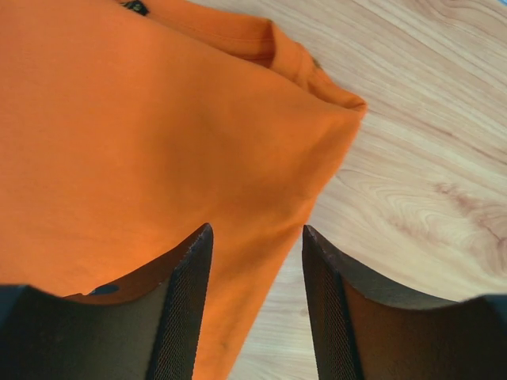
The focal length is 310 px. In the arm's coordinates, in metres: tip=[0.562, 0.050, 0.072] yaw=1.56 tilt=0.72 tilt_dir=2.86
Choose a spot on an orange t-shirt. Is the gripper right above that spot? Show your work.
Orange t-shirt: pixel (182, 116)
Spot straight below the gripper: (247, 221)
Error right in the image ≈ -0.034 m
Error up in the image ≈ 0.057 m
Image right, in the arm's axes = (cos(yaw), sin(yaw)) = (cos(1.56), sin(1.56)) = (0.011, 1.000)
Image up, in the arm's axes = (-sin(yaw), cos(yaw)) = (-1.000, 0.011)
Move = error right × image right + error up × image up = -0.034 × (0.011, 1.000) + 0.057 × (-1.000, 0.011) = (-0.057, -0.033) m
Goal = tip + move = (0.562, 0.050) + (-0.057, -0.033) = (0.505, 0.017) m
Length of the move = √((-0.057)² + (-0.033)²) = 0.066 m
Lined up (within 0.02 m)? 0.066 ≥ 0.02, so no
